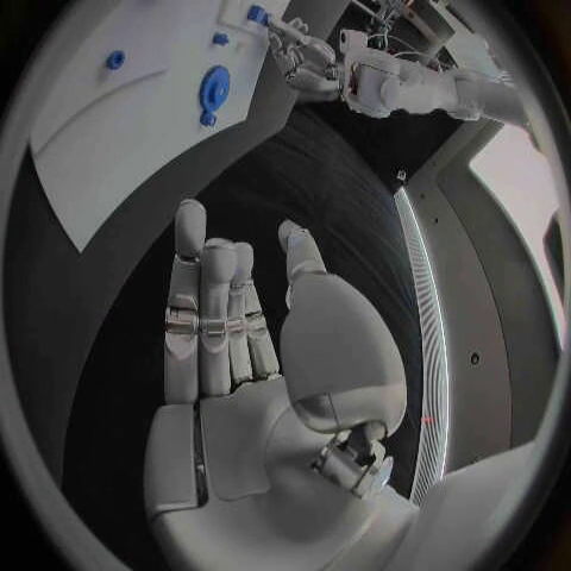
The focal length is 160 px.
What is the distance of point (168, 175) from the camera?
0.659 feet

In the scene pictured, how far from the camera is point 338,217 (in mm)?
1124

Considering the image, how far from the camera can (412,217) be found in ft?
6.214

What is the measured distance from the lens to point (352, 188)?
4.857ft

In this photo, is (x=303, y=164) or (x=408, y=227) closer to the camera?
(x=303, y=164)

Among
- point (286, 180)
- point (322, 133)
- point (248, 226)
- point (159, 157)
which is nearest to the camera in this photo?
point (159, 157)

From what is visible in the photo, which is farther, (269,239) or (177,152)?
(269,239)

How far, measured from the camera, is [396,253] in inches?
58.71

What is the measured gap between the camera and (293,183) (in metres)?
1.028

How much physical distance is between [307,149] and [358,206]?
67.4 cm

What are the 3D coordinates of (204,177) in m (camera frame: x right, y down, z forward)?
(-0.175, -0.194, 0.308)

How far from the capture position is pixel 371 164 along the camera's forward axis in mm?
2328

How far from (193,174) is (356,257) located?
1.055 m

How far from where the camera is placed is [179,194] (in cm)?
25.6

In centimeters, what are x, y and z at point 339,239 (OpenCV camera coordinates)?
(39.4, -24.5, 102.8)

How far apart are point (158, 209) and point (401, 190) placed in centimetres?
341.1

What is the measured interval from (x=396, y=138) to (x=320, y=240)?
8.464ft
